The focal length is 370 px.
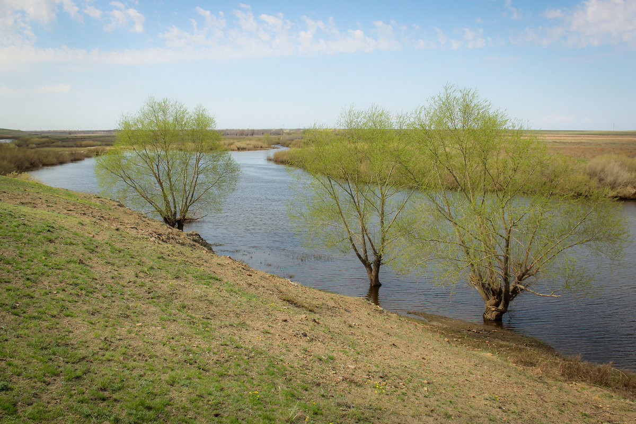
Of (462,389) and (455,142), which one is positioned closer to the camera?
(462,389)

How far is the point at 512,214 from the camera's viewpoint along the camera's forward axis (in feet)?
45.3

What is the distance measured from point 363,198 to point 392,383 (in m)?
14.1

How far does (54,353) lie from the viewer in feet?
17.7

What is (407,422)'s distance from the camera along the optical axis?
20.0 ft

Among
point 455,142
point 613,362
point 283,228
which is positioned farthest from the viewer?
point 283,228

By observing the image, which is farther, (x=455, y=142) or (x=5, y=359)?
(x=455, y=142)

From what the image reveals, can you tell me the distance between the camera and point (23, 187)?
15.5 m

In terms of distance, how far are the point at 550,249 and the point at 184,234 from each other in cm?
1477

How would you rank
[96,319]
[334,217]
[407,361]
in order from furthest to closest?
[334,217], [407,361], [96,319]

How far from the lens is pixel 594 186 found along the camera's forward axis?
47.1ft

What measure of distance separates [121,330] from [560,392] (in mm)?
9522

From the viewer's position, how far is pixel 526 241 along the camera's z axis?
49.0 feet

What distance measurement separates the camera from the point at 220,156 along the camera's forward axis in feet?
91.1

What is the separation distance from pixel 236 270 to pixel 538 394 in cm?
931

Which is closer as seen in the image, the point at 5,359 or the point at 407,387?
the point at 5,359

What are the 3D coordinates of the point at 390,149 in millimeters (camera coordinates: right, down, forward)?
(3407, -2958, 17656)

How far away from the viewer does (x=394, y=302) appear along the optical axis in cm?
1711

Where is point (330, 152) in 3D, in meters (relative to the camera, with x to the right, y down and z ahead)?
(0.65, -3.00, 18.86)

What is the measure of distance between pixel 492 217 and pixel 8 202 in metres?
16.5

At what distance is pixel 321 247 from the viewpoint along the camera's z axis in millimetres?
22344

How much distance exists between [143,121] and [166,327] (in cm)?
2183

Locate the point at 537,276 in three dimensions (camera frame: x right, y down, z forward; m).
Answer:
(8.94, 2.62, 15.26)
